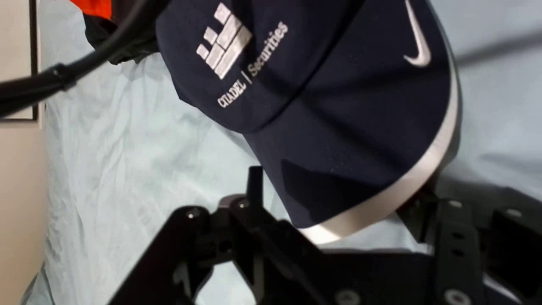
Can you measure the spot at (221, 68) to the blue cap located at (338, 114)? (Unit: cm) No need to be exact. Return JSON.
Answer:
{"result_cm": 7}
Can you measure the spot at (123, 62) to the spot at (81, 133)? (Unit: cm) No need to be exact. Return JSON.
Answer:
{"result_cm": 38}
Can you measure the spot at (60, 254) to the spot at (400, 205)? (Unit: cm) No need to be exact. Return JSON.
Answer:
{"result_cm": 125}
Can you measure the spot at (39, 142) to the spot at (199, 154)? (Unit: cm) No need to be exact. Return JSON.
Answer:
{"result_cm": 144}
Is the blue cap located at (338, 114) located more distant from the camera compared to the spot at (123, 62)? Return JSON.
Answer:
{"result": false}
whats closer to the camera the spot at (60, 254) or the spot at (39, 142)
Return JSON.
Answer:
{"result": "spot at (60, 254)"}
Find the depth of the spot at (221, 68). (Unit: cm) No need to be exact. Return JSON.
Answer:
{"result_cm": 17}
